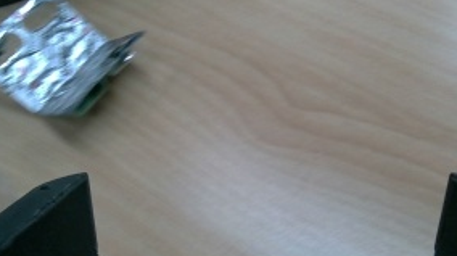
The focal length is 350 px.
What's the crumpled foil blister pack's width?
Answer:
Approx. 6.1cm.
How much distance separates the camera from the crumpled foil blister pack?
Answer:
Approx. 18.6cm.
